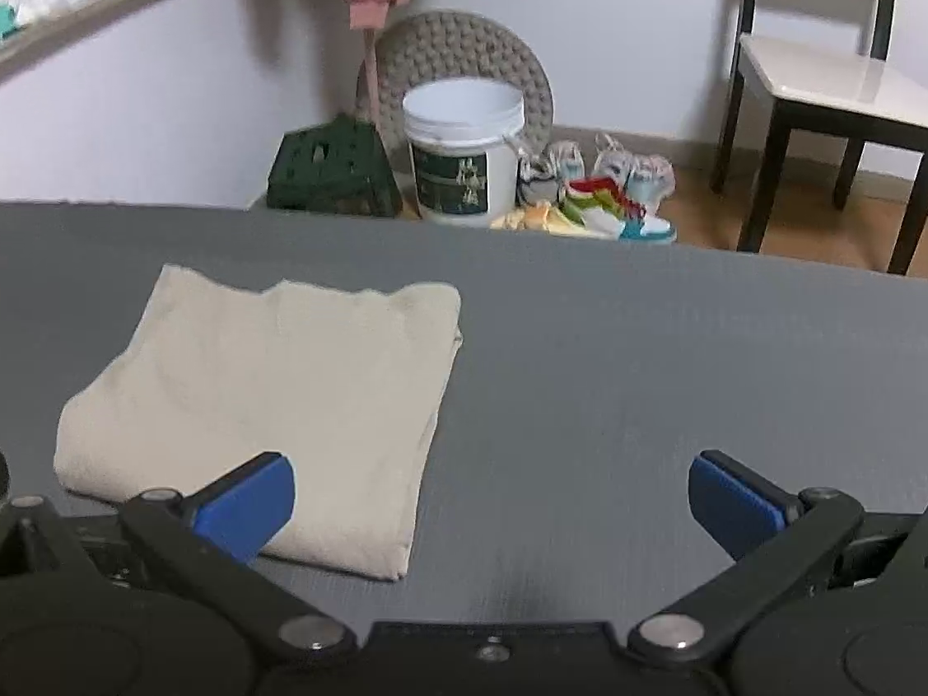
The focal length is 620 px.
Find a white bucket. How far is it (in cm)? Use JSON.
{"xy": [461, 126], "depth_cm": 110.0}
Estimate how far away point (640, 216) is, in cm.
119.1
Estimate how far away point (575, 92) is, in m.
1.45
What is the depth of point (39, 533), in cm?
6.8
